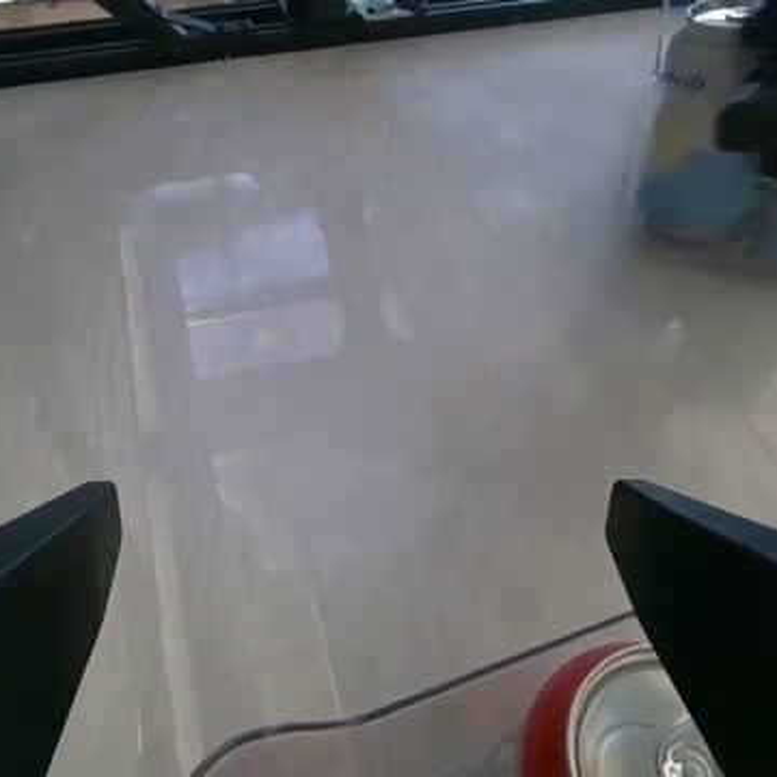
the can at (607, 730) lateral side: Right
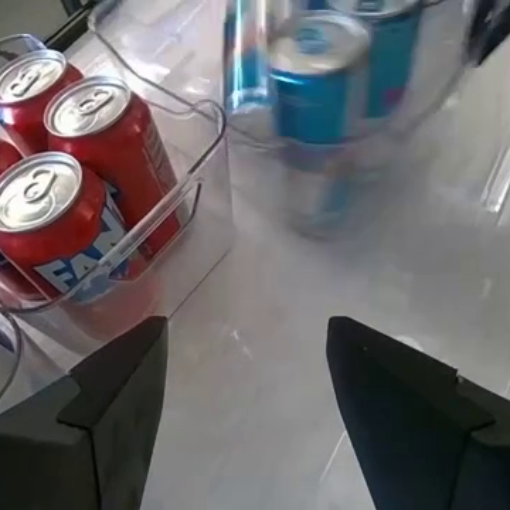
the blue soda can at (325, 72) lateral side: Right
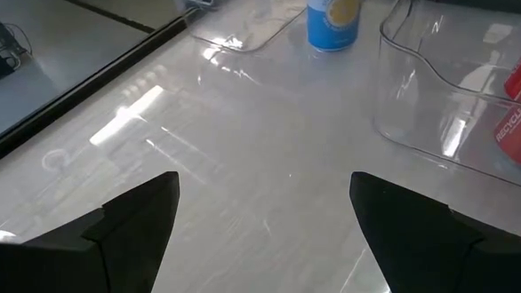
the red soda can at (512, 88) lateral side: Right
